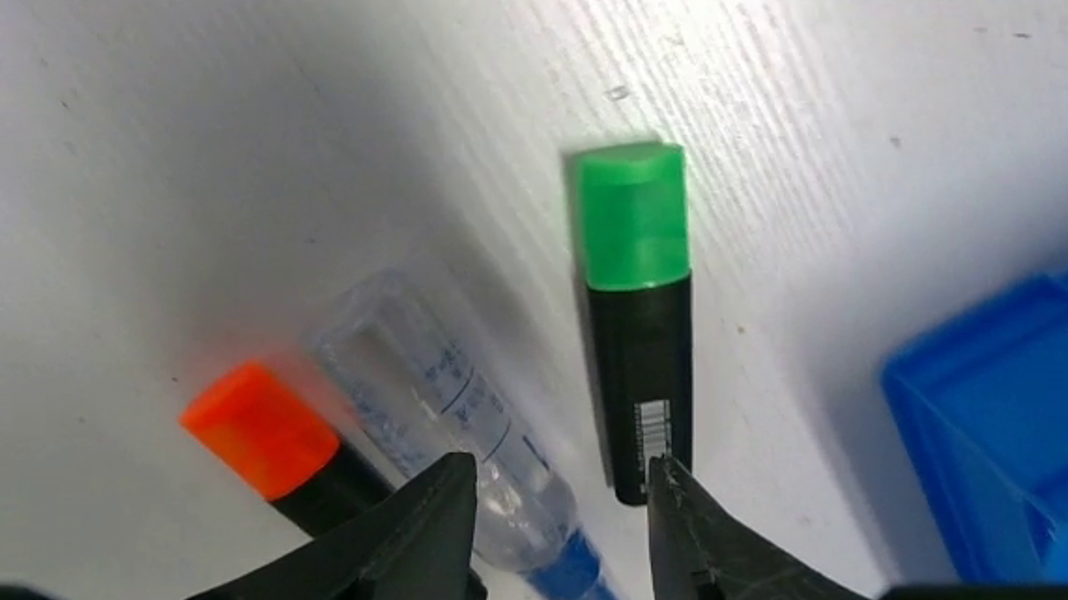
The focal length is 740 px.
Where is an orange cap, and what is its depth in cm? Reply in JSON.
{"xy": [251, 419], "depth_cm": 18.8}
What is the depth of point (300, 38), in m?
0.162
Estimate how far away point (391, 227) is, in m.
0.184
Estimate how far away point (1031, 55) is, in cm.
18.4
